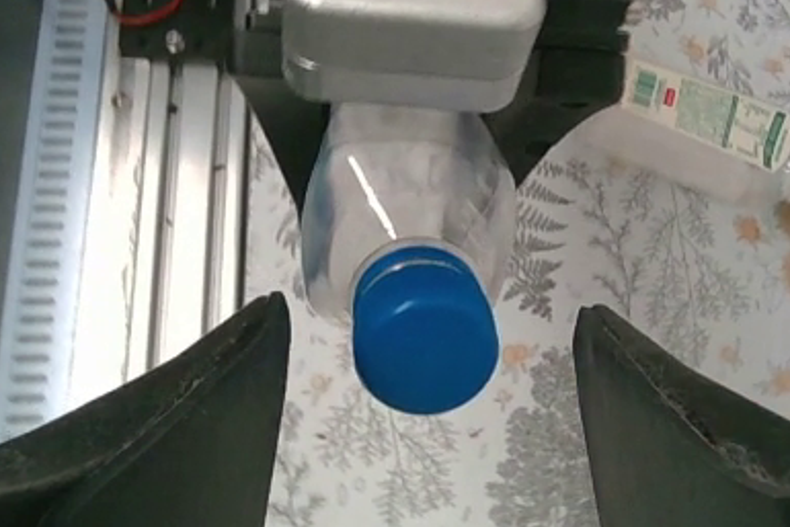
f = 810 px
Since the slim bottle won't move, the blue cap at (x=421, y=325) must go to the right in the image to meet it.
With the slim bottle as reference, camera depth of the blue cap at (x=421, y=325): closer.
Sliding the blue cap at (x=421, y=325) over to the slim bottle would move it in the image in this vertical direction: up.
